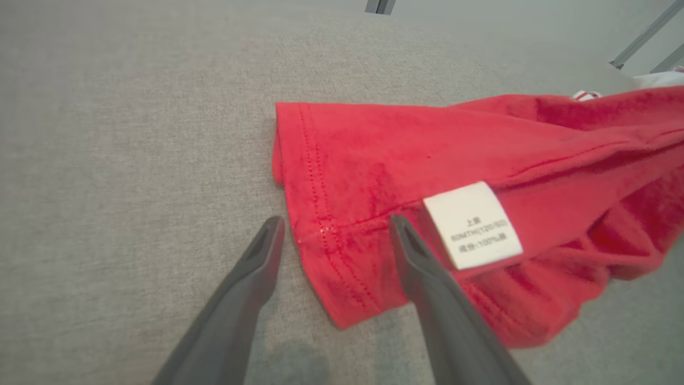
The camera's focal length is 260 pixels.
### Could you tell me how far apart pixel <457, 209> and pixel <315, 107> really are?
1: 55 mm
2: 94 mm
2: 94 mm

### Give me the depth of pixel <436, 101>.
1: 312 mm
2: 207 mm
2: 207 mm

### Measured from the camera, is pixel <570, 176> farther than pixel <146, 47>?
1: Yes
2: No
2: No

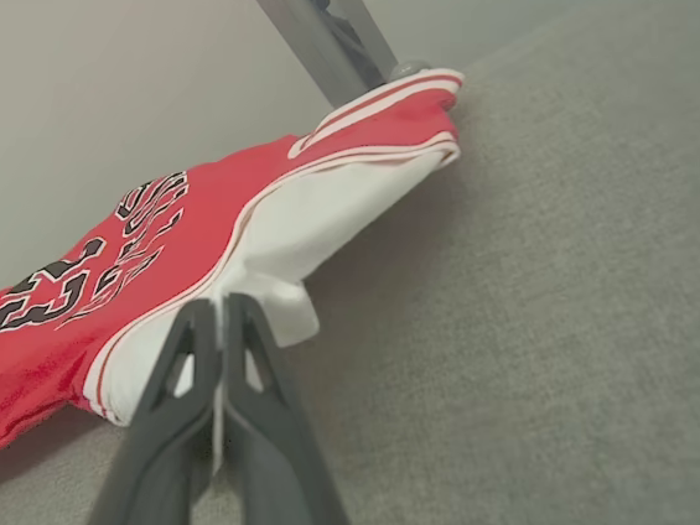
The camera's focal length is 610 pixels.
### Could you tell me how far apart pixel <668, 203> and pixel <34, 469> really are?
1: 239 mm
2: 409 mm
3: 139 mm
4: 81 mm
1: 239 mm

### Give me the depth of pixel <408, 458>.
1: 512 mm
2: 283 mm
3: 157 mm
3: 157 mm

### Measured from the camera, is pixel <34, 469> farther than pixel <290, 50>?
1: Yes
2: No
2: No

